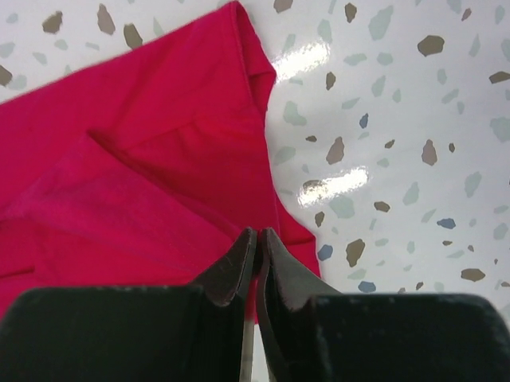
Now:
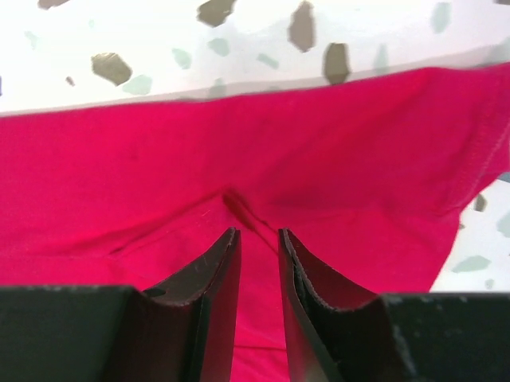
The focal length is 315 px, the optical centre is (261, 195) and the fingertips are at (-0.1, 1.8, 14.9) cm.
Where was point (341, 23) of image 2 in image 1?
[125, 12]
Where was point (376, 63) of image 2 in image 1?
[155, 29]
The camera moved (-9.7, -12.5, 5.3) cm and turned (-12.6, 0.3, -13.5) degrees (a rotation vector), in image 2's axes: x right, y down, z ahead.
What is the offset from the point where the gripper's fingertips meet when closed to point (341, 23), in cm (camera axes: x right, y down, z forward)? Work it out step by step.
Match in image 1: (125, 12)
Lens distortion: small
With the camera's turn undone = (125, 12) rotated by (12.6, -0.3, 13.5) degrees = (162, -131)
Shift in x = 162 - 341 = -179 px
Pixels from centre = 162 - 261 = -99 px
Depth = (focal length * move right - pixels from centre * move ahead) / shift = (315 * (-9.7) - (-99) * 5.3) / (-179) = (-3055.5 - (-524.7)) / (-179) = -2530.8 / (-179) = 14.1 cm
Right of the camera ≈ 3.7 cm
Down from the camera ≈ -7.8 cm
Offset = (right, down, depth) - fingertips = (3.7, -7.8, 14.1) - (-0.1, 1.8, 14.9) = (3.8, -9.6, -0.8) cm
Between the fingers? no
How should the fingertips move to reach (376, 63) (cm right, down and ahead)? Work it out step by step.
Match in image 1: (155, 29)
Lens distortion: small
With the camera's turn undone = (155, 29) rotated by (12.6, -0.3, 13.5) degrees = (193, -99)
Shift in x = 193 - 376 = -183 px
Pixels from centre = 193 - 261 = -68 px
Depth = (focal length * move right - pixels from centre * move ahead) / shift = (315 * (-9.7) - (-68) * 5.3) / (-183) = (-3055.5 - (-360.4)) / (-183) = -2695.1 / (-183) = 14.7 cm
Right of the camera = (x - centre x) * depth / focal length = (376 - 261) * 14.7 / 315 = 5.4 cm
Down from the camera = (y - centre y) * depth / focal length = (63 - 195) * 14.7 / 315 = -6.2 cm
Offset = (right, down, depth) - fingertips = (5.4, -6.2, 14.7) - (-0.1, 1.8, 14.9) = (5.5, -8.0, -0.2) cm
Between the fingers? no
